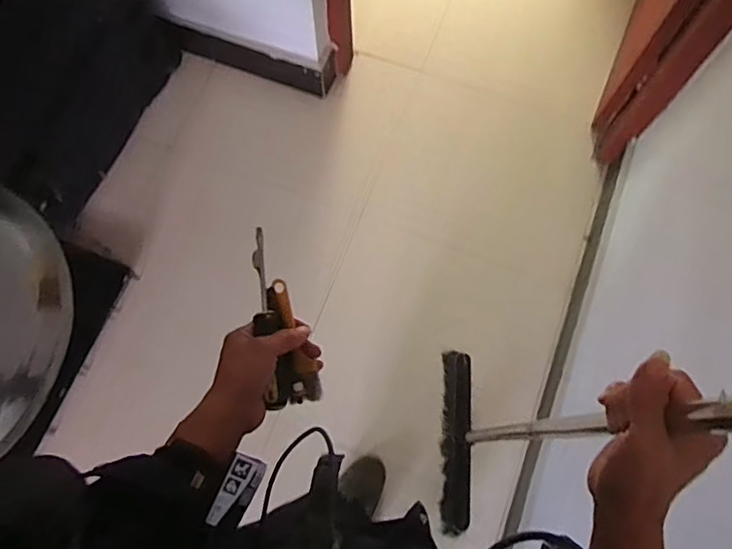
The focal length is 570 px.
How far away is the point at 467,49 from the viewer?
175.9cm

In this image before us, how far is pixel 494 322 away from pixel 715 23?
770 millimetres

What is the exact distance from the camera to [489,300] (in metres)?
1.456

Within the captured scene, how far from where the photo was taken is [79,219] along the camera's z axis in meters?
1.476

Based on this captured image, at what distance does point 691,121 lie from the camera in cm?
112.3

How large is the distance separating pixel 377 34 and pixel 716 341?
132.2 centimetres

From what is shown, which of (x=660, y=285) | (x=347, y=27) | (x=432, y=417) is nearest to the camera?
(x=660, y=285)

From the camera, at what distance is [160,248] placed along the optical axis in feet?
4.968

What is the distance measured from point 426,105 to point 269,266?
633 millimetres

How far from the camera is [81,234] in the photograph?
4.828 feet

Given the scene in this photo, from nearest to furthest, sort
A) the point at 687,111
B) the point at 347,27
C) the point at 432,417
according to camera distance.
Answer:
the point at 687,111
the point at 432,417
the point at 347,27

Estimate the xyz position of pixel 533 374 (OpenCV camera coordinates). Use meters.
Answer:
(0.404, 0.242, 1.384)

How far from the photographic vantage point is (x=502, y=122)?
1623 mm

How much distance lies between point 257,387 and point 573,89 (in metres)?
1.492

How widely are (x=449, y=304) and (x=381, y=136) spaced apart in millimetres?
492

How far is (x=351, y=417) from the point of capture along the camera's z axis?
1.384 m

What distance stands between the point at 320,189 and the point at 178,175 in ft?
1.268

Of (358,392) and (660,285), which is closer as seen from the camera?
(660,285)

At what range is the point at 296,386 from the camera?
0.611 m

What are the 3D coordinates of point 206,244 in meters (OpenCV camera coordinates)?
(-0.423, -0.081, 1.524)

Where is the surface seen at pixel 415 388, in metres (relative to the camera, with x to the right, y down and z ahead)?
(0.122, 0.279, 1.402)

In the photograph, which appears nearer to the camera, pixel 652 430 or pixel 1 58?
pixel 652 430
